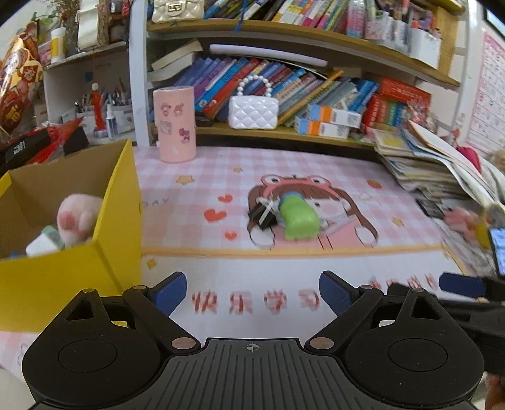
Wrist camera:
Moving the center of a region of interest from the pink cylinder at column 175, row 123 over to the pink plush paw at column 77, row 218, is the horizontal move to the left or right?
left
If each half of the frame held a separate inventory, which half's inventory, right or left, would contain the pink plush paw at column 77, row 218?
left
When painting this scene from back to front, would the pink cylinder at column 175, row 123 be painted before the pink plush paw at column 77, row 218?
yes
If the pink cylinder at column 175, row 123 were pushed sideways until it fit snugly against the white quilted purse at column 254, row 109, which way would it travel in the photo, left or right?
right
